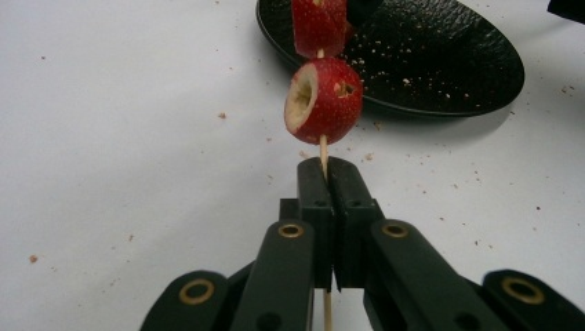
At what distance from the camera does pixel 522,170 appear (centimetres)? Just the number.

18.7

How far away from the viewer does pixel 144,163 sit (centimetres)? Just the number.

15.1

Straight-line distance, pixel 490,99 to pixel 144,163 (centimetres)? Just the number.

21.3

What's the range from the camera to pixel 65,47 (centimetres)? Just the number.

19.7

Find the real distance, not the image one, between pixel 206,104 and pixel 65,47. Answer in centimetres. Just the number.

10.7

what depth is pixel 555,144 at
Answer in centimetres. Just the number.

20.7

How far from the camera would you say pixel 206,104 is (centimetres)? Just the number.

18.3

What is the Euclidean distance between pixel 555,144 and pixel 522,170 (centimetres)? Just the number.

4.8

